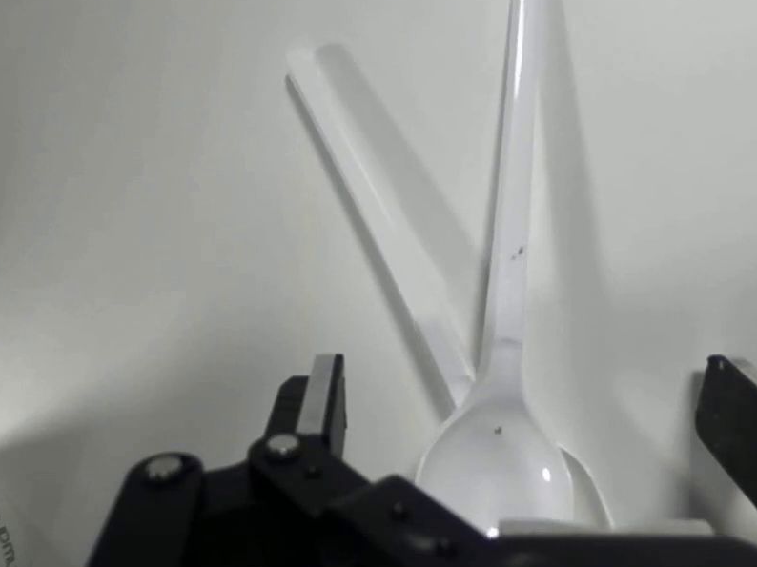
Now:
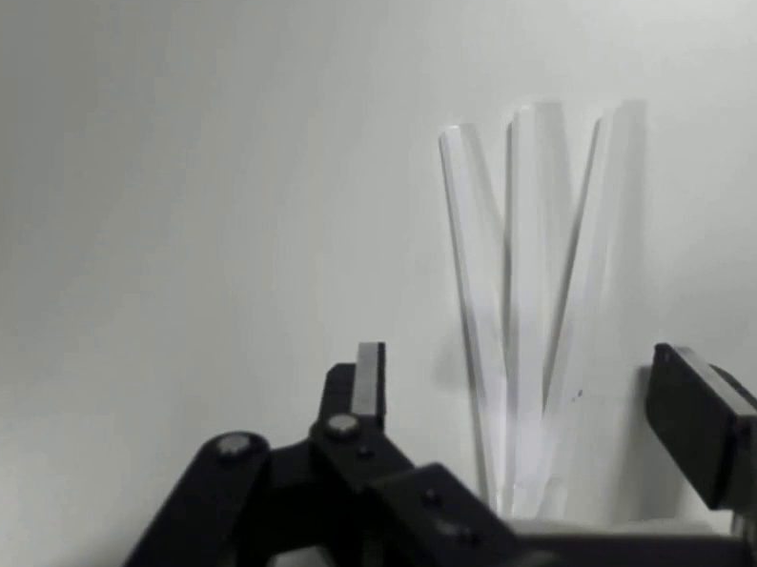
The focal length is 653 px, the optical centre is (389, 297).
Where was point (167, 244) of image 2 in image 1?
[109, 124]
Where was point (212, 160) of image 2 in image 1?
[151, 37]
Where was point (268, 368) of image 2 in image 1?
[205, 250]
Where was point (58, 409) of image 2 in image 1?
[12, 284]
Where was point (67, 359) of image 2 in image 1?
[18, 237]
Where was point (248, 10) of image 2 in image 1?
out of view
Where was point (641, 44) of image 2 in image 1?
out of view
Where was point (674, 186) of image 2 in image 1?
[615, 69]
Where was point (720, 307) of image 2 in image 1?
[651, 199]
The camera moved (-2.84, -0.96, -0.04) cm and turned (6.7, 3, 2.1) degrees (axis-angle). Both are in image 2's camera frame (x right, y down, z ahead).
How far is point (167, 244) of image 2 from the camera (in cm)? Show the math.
In image 1: (109, 124)
Lens distortion: small
Corrected for the turn = (109, 124) rotated by (-6.7, -3, -2.1) degrees = (70, 211)
Parallax in x = 70 - 167 = -97 px
Pixels from centre = 70 - 389 = -319 px
Depth = (focal length × move right - pixels from centre × move ahead) / parallax = (653 × (-2.84) - (-319) × (-0.04)) / (-97) = (-1854.52 - 12.76) / (-97) = -1867.28 / (-97) = 19.3 cm
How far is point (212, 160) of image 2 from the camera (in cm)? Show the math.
In image 1: (151, 37)
Lens distortion: small
Corrected for the turn = (151, 37) rotated by (-6.7, -3, -2.1) degrees = (113, 127)
Parallax in x = 113 - 212 = -99 px
Pixels from centre = 113 - 389 = -276 px
Depth = (focal length × move right - pixels from centre × move ahead) / parallax = (653 × (-2.84) - (-276) × (-0.04)) / (-99) = (-1854.52 - 11.04) / (-99) = -1865.56 / (-99) = 18.8 cm
